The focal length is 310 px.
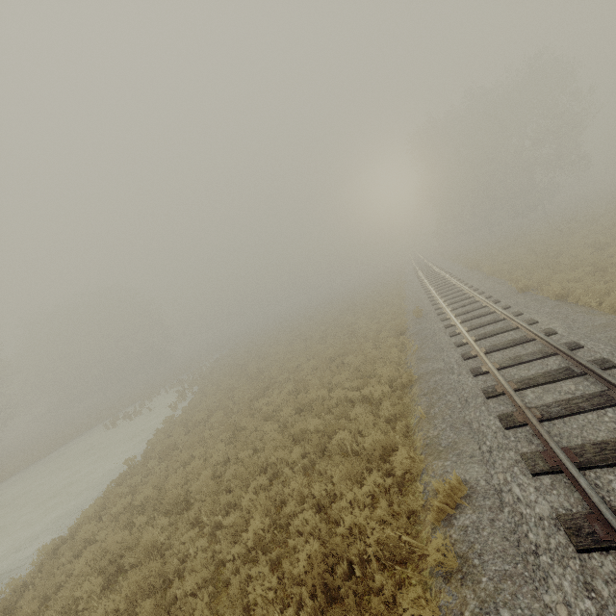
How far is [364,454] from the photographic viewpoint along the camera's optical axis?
741 cm

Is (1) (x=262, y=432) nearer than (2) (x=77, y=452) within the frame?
Yes

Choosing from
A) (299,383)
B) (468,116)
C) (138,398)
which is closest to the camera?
(299,383)

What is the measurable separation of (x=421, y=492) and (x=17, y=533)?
18534 mm

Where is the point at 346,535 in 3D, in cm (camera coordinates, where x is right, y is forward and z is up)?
(69, 543, -401)

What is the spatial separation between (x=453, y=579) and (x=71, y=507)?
16.7m

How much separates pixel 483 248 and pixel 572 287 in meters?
23.0

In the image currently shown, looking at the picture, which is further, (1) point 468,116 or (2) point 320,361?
(1) point 468,116

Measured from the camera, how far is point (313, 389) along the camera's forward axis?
12.8 m

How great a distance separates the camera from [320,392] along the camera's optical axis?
39.3 feet

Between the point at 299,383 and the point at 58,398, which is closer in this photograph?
the point at 299,383

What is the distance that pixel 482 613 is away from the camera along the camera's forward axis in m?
3.49

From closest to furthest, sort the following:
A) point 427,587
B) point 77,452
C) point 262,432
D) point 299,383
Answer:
point 427,587, point 262,432, point 299,383, point 77,452

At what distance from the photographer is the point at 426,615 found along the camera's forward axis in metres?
3.78

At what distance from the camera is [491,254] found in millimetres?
26078

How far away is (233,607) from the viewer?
17.9 ft

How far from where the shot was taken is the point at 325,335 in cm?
2364

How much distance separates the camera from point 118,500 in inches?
392

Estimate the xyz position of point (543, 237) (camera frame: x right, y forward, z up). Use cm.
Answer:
(1940, 2539, 583)
